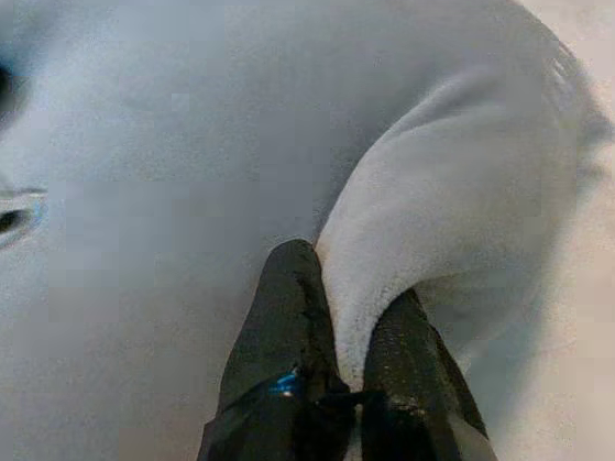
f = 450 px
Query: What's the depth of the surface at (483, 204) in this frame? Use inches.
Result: 3.7 inches
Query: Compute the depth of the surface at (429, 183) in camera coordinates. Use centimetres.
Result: 9.5 centimetres
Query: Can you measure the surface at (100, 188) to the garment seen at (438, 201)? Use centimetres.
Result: 7.7 centimetres
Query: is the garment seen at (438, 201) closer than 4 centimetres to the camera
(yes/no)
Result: no
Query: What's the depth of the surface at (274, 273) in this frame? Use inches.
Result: 3.1 inches
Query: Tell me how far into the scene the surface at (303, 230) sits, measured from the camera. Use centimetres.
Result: 10.3 centimetres
